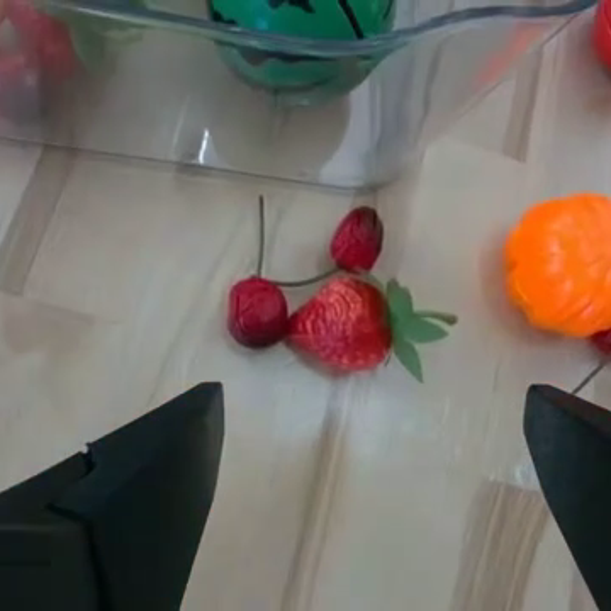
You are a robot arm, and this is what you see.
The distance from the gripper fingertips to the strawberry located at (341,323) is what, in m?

0.065 metres.

